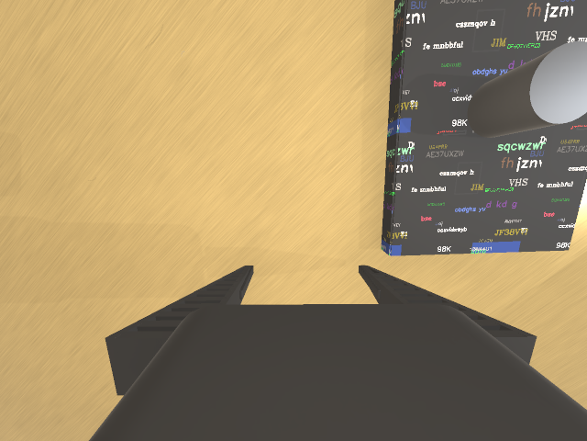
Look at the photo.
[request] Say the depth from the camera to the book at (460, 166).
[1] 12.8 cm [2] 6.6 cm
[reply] 1
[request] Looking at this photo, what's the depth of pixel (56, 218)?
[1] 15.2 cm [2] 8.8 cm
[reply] 1
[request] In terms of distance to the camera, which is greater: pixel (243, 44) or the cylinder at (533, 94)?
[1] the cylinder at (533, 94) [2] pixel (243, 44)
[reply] 2
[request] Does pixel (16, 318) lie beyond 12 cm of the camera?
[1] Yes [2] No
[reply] 1
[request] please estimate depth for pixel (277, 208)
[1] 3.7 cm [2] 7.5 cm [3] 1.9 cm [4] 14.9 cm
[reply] 4
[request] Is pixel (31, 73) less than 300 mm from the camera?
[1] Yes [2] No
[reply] 1
